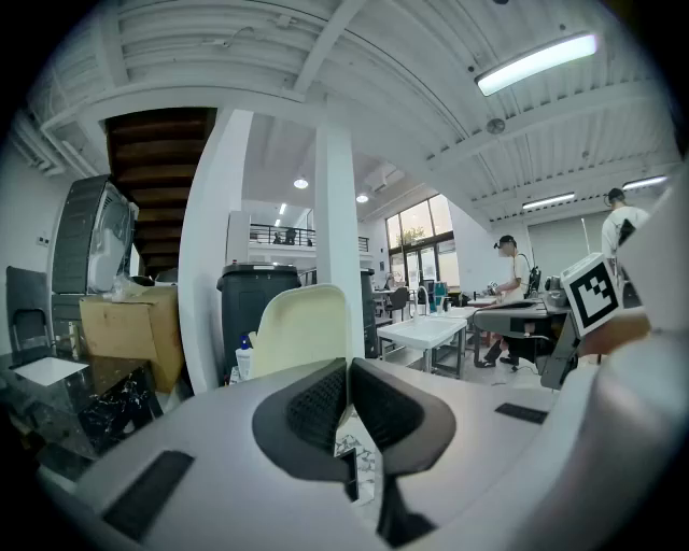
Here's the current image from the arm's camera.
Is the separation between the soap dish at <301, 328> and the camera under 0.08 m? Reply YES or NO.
NO.
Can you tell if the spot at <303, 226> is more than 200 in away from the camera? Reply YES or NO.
YES.
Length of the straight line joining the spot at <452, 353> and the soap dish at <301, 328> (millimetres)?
~2497 mm.
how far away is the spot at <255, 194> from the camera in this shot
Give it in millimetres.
~4622 mm.
